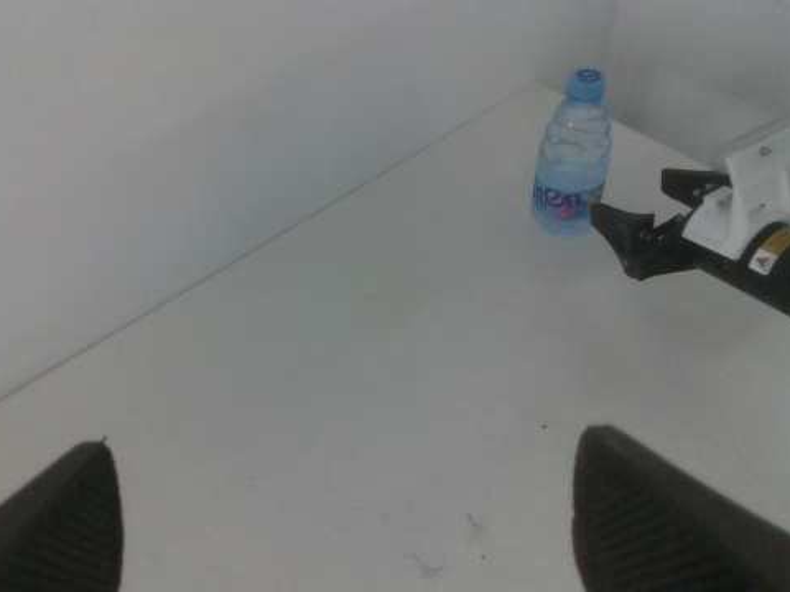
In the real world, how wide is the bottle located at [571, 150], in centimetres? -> 6.4 centimetres
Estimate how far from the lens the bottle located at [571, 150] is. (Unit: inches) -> 26.2 inches
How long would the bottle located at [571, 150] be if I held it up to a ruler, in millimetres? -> 157 millimetres
